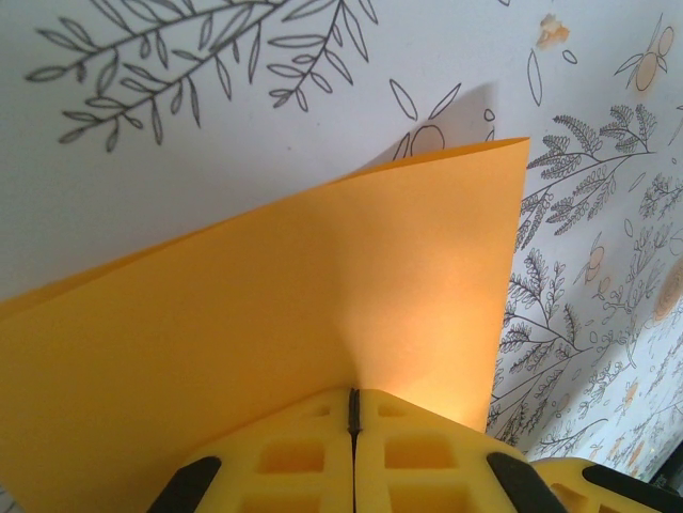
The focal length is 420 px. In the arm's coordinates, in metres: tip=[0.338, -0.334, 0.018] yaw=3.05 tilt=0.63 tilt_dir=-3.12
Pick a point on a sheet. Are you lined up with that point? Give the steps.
Sheet: at (268, 310)
Going straight down, the gripper lands at: (349, 406)
Gap right in the picture ≈ -0.019 m
Gap up in the picture ≈ 0.032 m
Picture right, in the arm's axes = (cos(yaw), sin(yaw)) = (cos(3.05), sin(3.05)) = (-0.996, 0.091)
Picture up, in the arm's axes = (-sin(yaw), cos(yaw)) = (-0.091, -0.996)
Move = gap right × picture right + gap up × picture up = -0.019 × (-0.996, 0.091) + 0.032 × (-0.091, -0.996) = (0.016, -0.034) m
New position = tip + move = (0.338, -0.334) + (0.016, -0.034) = (0.354, -0.368) m
Length of the move = √(0.016² + (-0.034)²) = 0.038 m
Lined up (within 0.02 m)? 0.038 ≥ 0.02, so no
